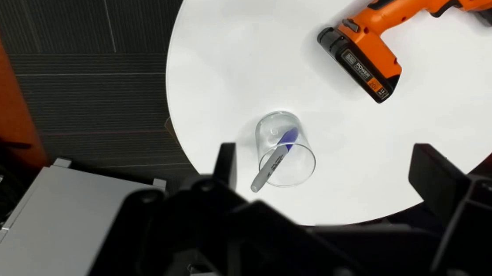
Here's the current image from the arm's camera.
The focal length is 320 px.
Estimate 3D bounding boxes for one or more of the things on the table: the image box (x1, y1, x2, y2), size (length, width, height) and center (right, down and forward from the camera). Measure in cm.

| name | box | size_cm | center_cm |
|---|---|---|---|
| clear glass cup | [255, 111, 316, 187] | [8.0, 7.4, 8.5] | [5.7, 1.3, 49.5] |

